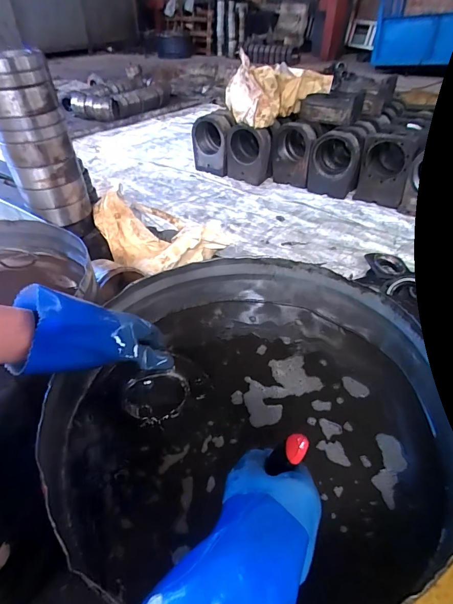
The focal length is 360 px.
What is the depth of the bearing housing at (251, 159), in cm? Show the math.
Opposite edges: (248, 127), (248, 183)
Physical size ≈ 26.3 cm
Apparent size = 183 − 127 = 56 px
Distance = focal length × physical size / apparent size = 360 × 26.3 / 56 = 169.1 cm
